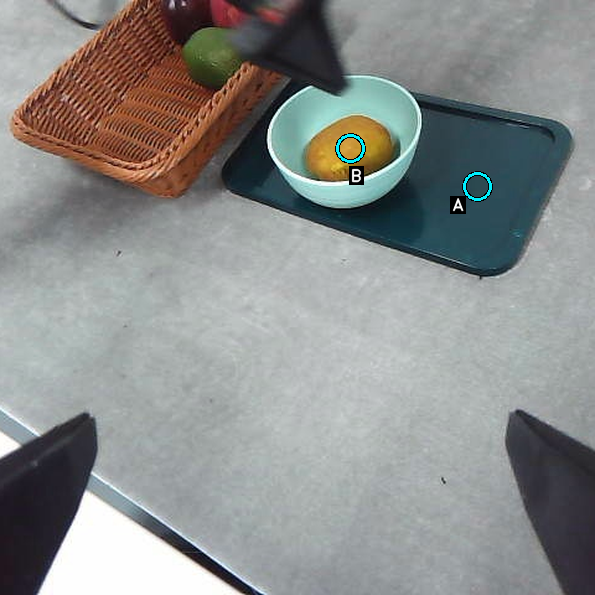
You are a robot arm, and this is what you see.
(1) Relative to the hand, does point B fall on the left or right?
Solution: right
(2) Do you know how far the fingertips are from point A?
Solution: around 14.8 inches
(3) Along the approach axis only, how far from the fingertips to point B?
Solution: around 13.8 inches
